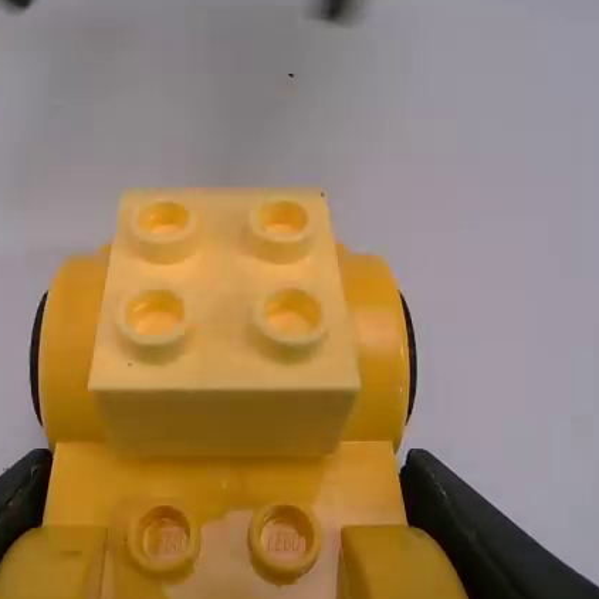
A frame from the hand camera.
Prompt: Does the pale yellow four-stud block have a width larger than 2 centimeters? Write 1 for yes and 0 for no.
Response: 1

Prompt: how far the pale yellow four-stud block @ (222, 413) from the part-built yellow car @ (222, 483)
Answer in cm.
Response: 1.6 centimeters

Prompt: How far away from the viewer does the pale yellow four-stud block sit? Answer in cm.
Response: 6.9 centimeters

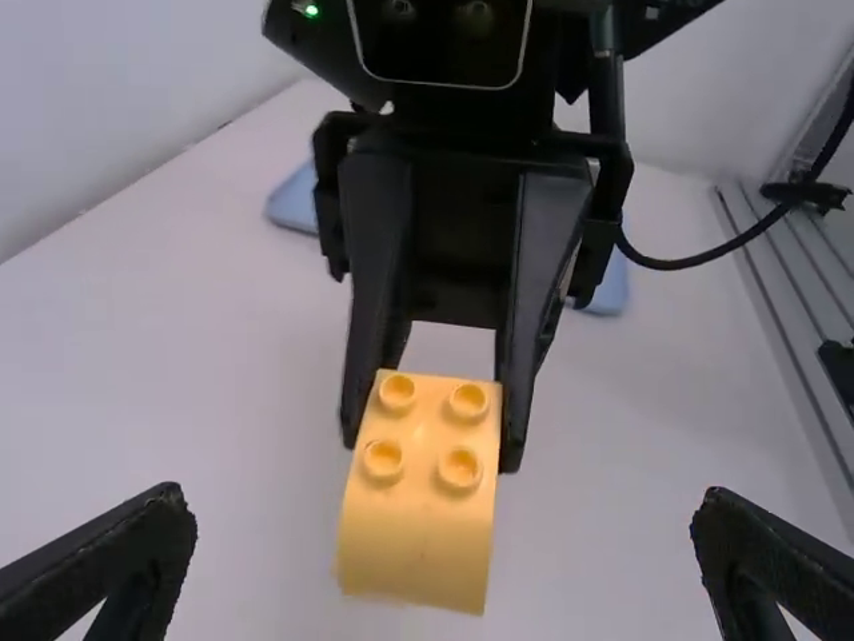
Prompt: Does the yellow block have a width larger than 2 centimeters? Write 1 for yes and 0 for no.
Response: 1

Prompt: How far away from the viewer does the yellow block sit? Answer in cm.
Response: 10.4 centimeters

